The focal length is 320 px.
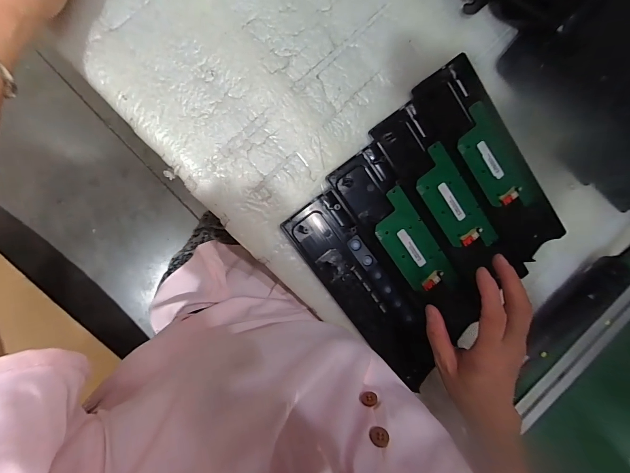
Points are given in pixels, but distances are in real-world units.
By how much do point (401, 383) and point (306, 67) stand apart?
327 millimetres

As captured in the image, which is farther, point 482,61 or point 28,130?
point 28,130

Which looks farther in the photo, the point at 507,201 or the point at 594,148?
the point at 594,148

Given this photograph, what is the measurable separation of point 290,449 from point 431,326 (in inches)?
7.35

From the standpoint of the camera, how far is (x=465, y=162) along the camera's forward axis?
374mm

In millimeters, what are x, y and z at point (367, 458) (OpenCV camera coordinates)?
(30, 126, 183)

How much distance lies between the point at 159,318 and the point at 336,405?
0.967 feet

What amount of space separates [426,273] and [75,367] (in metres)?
0.333

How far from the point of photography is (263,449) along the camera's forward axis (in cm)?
15.0

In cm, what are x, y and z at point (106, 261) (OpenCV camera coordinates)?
(-67.0, 8.0, 103.5)

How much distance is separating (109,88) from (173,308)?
0.253m

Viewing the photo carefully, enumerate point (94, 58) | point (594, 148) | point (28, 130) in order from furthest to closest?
point (28, 130) → point (594, 148) → point (94, 58)

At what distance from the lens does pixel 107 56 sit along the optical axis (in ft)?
1.008

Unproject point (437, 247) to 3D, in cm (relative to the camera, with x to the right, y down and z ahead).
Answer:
(14.1, 1.3, 37.4)

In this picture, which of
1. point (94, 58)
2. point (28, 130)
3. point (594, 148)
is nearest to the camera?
point (94, 58)

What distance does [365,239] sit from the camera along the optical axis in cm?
36.3

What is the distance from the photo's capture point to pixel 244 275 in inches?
16.03

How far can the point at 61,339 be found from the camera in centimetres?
86.1

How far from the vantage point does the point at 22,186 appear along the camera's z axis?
40.06 inches

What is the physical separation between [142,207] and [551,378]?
112.5 cm

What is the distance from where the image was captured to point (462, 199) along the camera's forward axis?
37.5 centimetres

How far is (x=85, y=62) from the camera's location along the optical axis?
1.005 ft

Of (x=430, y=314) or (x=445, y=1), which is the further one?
(x=445, y=1)
